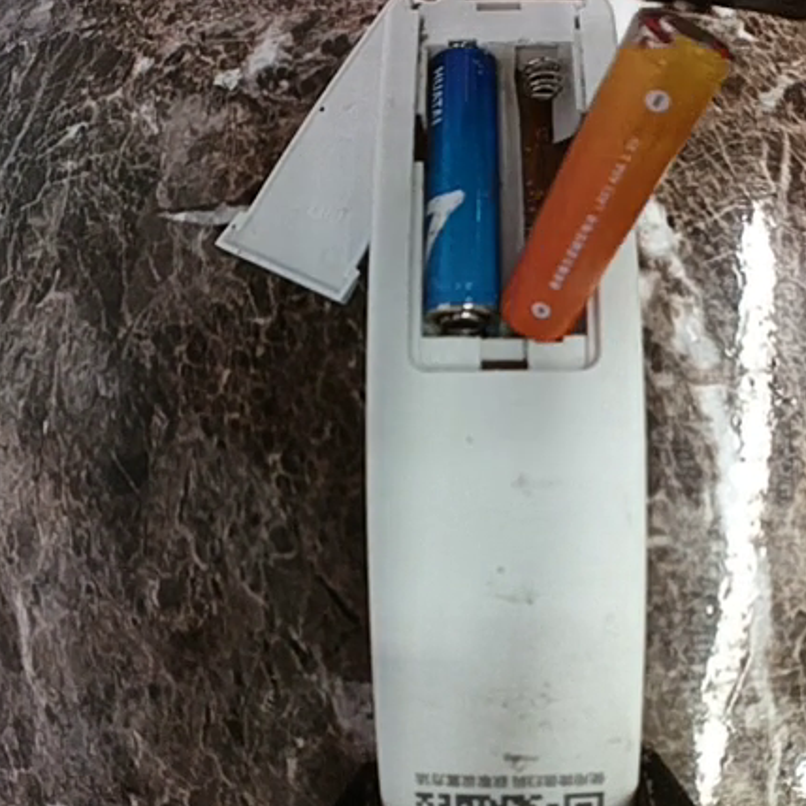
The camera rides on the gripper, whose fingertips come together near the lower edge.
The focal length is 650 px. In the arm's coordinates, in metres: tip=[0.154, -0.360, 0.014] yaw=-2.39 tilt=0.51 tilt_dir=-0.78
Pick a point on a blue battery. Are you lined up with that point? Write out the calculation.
Blue battery: pixel (462, 81)
Spot straight below the gripper: (510, 775)
Offset right in the image ≈ -0.004 m
Offset up in the image ≈ 0.104 m
Image right, in the arm's axes = (cos(yaw), sin(yaw)) = (cos(-2.39), sin(-2.39)) = (-0.731, -0.683)
Image up, in the arm's axes = (-sin(yaw), cos(yaw)) = (0.683, -0.731)
Move = offset right × image right + offset up × image up = -0.004 × (-0.731, -0.683) + 0.104 × (0.683, -0.731) = (0.074, -0.073) m
Target = tip + move = (0.154, -0.360) + (0.074, -0.073) = (0.228, -0.433) m
Distance to move = √(0.074² + (-0.073)²) = 0.104 m
Lined up (within 0.02 m)? 0.104 ≥ 0.02, so no
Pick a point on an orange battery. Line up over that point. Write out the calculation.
Orange battery: pixel (667, 72)
Spot straight below the gripper: (510, 775)
Offset right in the image ≈ 0.016 m
Offset up in the image ≈ 0.083 m
Image right, in the arm's axes = (cos(yaw), sin(yaw)) = (cos(-2.39), sin(-2.39)) = (-0.731, -0.683)
Image up, in the arm's axes = (-sin(yaw), cos(yaw)) = (0.683, -0.731)
Move = offset right × image right + offset up × image up = 0.016 × (-0.731, -0.683) + 0.083 × (0.683, -0.731) = (0.045, -0.072) m
Target = tip + move = (0.154, -0.360) + (0.045, -0.072) = (0.199, -0.432) m
Distance to move = √(0.045² + (-0.072)²) = 0.085 m
Lined up before the move (within 0.02 m)? 0.085 ≥ 0.02, so no
